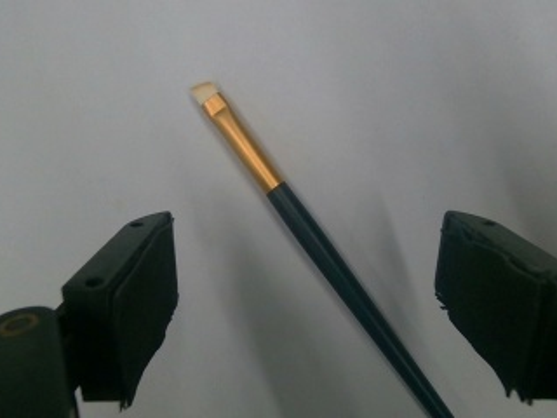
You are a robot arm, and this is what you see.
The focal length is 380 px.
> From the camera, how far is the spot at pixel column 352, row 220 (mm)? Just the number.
125
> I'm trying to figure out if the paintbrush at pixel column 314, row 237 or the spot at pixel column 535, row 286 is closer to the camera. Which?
spot at pixel column 535, row 286
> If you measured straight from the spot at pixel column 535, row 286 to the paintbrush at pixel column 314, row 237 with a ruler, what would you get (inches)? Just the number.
2.5
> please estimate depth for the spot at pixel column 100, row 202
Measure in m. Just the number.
0.128
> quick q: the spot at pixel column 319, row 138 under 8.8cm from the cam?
No
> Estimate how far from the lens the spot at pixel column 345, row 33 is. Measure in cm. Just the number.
12.4
